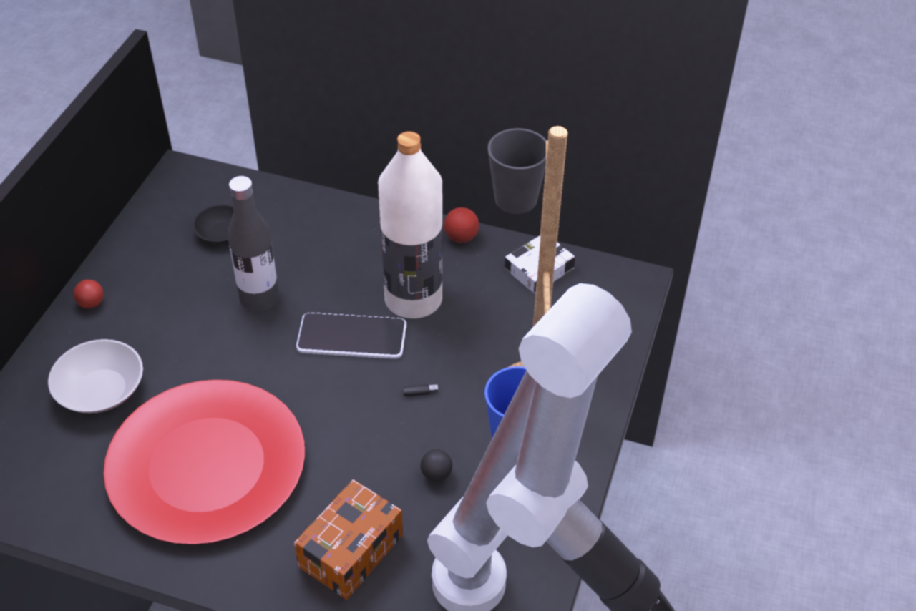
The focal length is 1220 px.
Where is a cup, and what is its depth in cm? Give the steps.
Position in the image: (517, 181)
Edge pixels: (517, 129), (517, 213)
Apparent span = 213 - 129 = 84 px
Physical span: about 11.2 cm
Depth = focal length * physical span / apparent span = 1220 * 11.2 / 84 = 162.7 cm
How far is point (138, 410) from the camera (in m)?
1.69
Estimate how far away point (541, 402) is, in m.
1.11
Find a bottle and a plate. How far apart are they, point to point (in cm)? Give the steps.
Bottle: at (251, 250), depth: about 174.5 cm
Plate: at (204, 461), depth: about 165.1 cm
Offset in the image plane: about 29.3 cm
Depth offset = 174.5 - 165.1 = 9.4 cm
Total distance = sqrt(offset in the image plane^2 + depth offset^2) = sqrt(29.3^2 + 9.4^2) = 30.8 cm
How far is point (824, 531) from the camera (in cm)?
262.9
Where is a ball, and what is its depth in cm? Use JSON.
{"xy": [88, 293], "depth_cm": 181.2}
